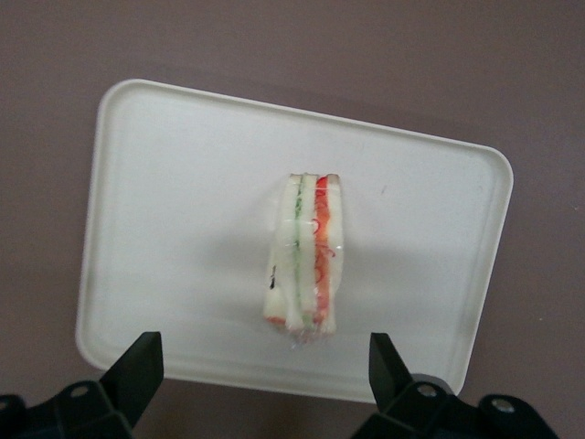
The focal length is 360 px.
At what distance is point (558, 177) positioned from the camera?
0.339m

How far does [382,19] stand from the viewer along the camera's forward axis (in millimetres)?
312

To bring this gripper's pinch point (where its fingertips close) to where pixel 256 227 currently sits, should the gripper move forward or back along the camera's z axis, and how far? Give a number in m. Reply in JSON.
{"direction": "forward", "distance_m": 0.165}

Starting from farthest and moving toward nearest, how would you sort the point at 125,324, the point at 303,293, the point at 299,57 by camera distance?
the point at 125,324 → the point at 299,57 → the point at 303,293

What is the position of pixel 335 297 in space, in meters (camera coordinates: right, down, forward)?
(0.039, 0.071, 0.342)

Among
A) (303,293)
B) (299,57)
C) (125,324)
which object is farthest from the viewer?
(125,324)

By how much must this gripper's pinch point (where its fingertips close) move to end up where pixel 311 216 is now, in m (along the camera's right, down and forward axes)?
(0.024, -0.058, 0.106)

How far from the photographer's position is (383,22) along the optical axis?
312mm

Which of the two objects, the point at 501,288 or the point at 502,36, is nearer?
the point at 502,36

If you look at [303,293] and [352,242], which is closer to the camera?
[303,293]

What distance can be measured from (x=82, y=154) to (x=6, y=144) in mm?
64

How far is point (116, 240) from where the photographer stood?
0.322m

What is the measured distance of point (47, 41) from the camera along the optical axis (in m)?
0.300

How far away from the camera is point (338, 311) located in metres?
0.344

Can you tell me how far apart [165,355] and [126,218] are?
13.6cm

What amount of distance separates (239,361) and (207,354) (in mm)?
31

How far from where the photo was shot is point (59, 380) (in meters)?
0.339

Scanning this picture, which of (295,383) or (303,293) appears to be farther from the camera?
(295,383)

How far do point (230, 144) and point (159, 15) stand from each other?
0.406 feet

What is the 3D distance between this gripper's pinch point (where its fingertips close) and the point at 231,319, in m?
0.185

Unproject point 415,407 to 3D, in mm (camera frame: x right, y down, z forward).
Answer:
(33, 50, 97)

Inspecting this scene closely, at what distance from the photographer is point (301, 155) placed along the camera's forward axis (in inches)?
12.67

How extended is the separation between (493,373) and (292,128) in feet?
1.048

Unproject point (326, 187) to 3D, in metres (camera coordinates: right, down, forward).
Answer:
(0.026, -0.030, 0.291)

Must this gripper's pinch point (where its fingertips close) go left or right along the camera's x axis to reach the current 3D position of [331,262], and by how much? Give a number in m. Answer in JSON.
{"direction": "right", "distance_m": 0.040}

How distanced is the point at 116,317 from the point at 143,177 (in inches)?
5.28

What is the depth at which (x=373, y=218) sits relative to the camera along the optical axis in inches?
13.11
